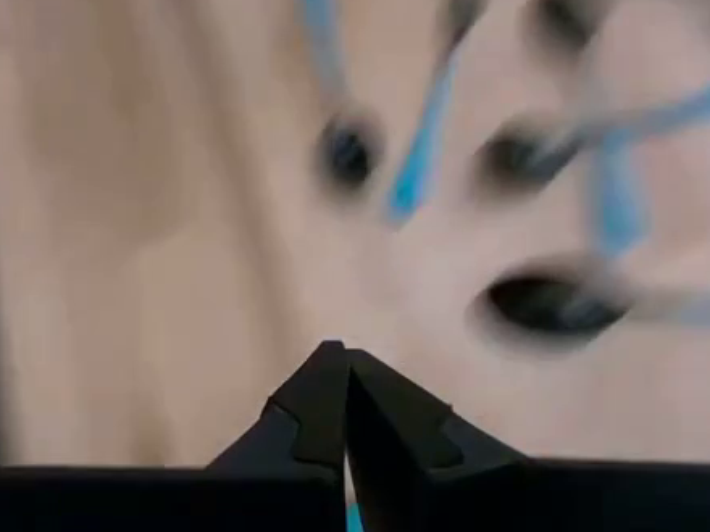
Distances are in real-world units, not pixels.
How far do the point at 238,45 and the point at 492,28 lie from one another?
6.17 inches

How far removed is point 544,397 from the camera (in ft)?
0.909

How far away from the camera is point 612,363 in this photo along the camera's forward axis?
28.0cm

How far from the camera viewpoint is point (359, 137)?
0.312 meters

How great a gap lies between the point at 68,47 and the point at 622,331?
0.381 meters

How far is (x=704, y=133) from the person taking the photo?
30.3 centimetres

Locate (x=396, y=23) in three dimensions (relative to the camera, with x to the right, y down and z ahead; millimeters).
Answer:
(24, -150, 327)

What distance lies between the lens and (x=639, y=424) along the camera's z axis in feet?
0.894

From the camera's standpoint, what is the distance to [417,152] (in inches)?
12.13

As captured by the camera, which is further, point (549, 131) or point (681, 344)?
point (549, 131)

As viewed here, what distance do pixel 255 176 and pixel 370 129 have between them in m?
0.073

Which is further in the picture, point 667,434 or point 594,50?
point 594,50

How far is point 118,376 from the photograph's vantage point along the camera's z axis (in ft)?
0.944

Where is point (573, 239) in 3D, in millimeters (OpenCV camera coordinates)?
(116, -14, 294)

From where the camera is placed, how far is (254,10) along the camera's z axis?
334 mm

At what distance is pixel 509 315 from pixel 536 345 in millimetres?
20

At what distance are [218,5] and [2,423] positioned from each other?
0.293 meters

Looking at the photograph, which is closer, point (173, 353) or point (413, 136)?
point (173, 353)

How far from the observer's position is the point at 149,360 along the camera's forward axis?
289 millimetres

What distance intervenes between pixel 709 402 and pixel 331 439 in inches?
10.88

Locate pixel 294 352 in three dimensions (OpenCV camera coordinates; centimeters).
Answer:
(-3.4, 4.8, 28.7)
